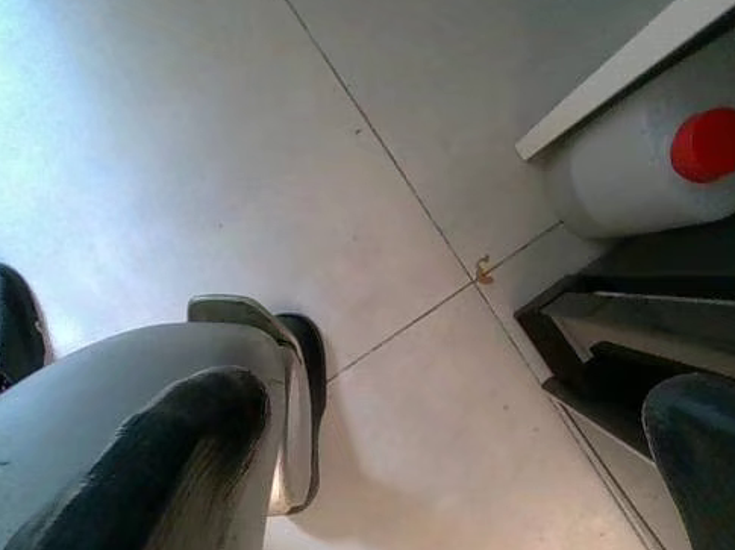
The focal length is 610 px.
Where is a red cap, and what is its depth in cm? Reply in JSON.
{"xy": [709, 146], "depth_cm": 38.0}
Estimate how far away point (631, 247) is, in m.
0.543
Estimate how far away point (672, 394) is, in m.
0.093
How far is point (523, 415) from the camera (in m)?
0.642
